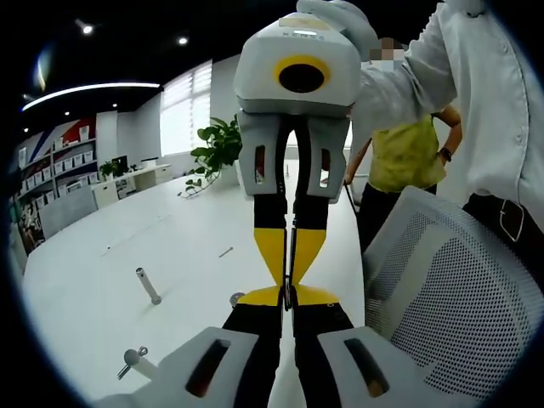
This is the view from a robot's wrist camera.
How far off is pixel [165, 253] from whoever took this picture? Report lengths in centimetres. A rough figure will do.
31 cm

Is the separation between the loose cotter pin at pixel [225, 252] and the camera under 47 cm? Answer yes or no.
yes

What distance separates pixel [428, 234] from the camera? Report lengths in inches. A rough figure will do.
7 in

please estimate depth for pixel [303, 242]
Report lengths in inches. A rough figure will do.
5 in

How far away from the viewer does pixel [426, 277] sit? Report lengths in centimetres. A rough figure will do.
16 cm

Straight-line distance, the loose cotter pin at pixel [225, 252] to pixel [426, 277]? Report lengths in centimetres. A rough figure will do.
34 cm

